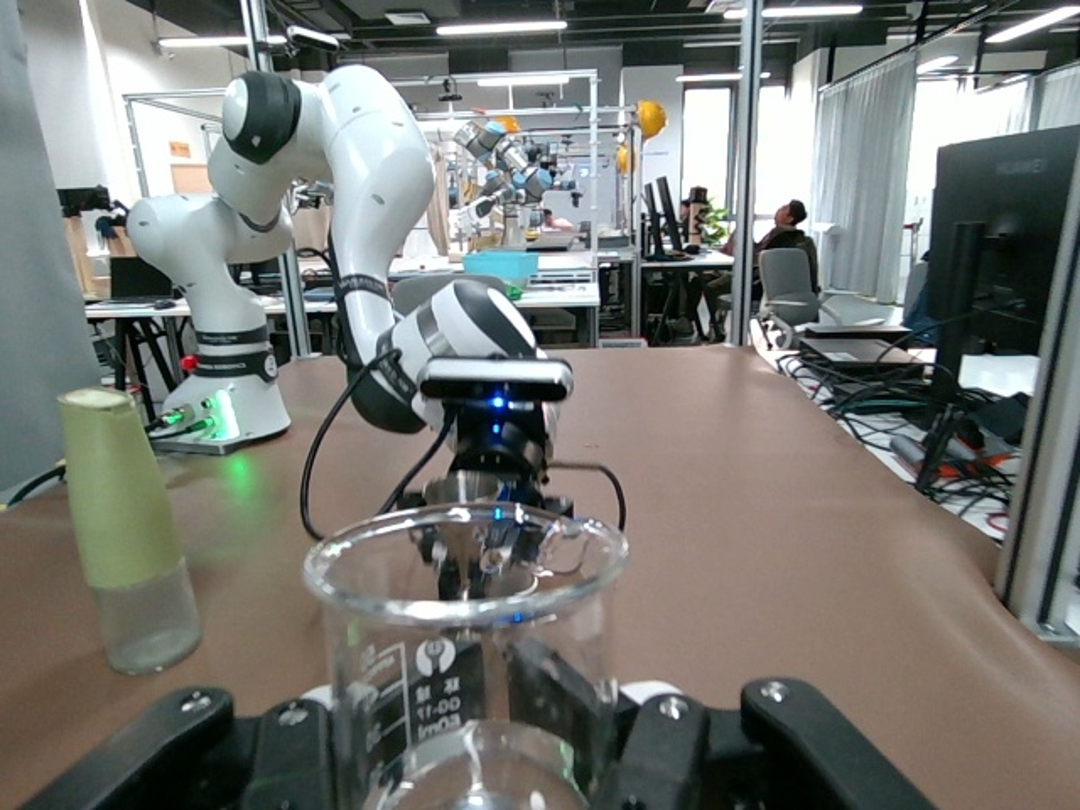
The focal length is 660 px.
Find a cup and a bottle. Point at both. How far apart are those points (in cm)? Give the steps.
Cup: at (464, 650), depth ≈ 10.5 cm
Bottle: at (122, 523), depth ≈ 50.5 cm
Offset across the image ≈ 32.0 cm
Depth offset = 50.5 - 10.5 = 40.0 cm
Total distance = √(offset across the image² + depth offset²) = √(32.0² + 40.0²) = 51.2 cm
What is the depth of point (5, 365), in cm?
152.2
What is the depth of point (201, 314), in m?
1.001
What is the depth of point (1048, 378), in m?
0.524
